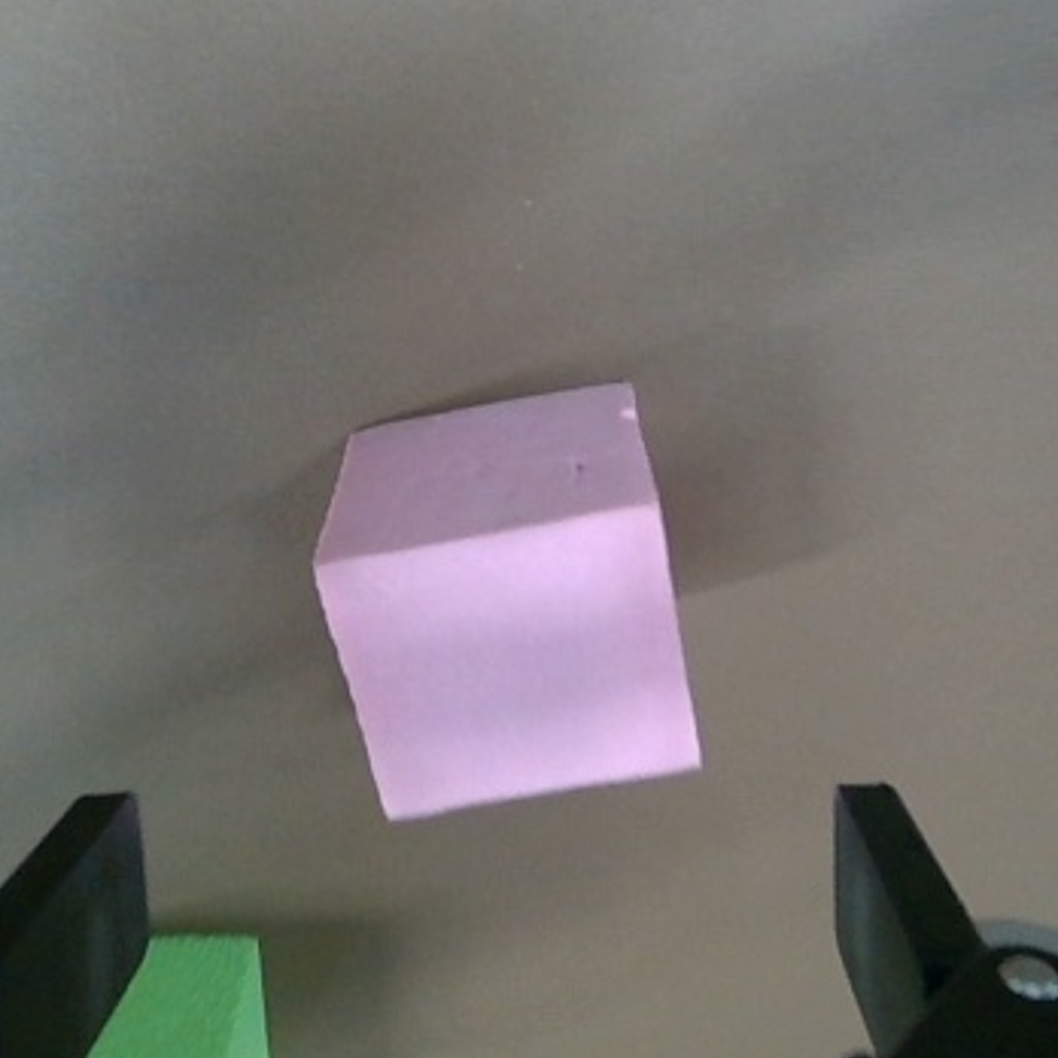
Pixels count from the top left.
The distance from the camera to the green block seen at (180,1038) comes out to 296 mm.
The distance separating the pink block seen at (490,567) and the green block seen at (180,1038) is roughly 188 mm.
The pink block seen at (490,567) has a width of 58 mm.
